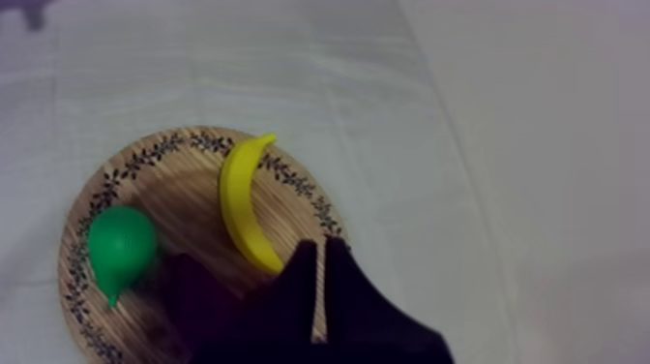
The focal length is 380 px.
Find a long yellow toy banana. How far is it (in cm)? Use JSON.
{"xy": [242, 160], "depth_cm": 35.8}
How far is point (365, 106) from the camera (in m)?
0.485
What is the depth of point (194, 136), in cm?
37.3
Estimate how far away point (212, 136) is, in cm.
38.1
